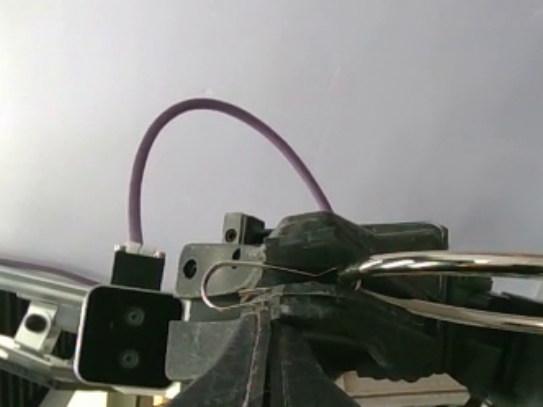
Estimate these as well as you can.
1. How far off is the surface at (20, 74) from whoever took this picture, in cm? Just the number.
68.2
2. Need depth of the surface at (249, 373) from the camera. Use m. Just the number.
0.107
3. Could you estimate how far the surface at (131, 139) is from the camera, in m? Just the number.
0.702
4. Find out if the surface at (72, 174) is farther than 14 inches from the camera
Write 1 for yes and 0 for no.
1
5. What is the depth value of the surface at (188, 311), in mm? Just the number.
264
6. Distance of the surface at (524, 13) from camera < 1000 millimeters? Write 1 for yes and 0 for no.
1
